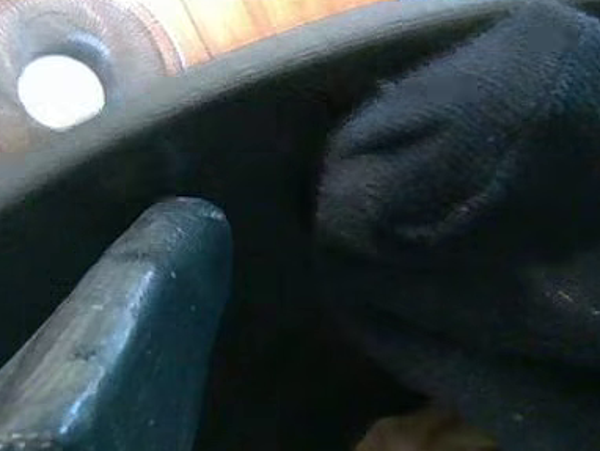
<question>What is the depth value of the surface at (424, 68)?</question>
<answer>Depth: 9.6 centimeters.</answer>
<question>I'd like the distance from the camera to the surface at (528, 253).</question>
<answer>It's roughly 10.6 centimeters from the lens.</answer>
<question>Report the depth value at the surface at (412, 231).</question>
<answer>Roughly 10.3 centimeters.</answer>
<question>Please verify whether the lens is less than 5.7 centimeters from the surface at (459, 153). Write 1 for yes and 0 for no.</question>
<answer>0</answer>
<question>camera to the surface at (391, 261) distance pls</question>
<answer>About 11.0 centimeters from the camera.</answer>
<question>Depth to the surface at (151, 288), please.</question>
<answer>Roughly 7.4 centimeters from the viewpoint.</answer>
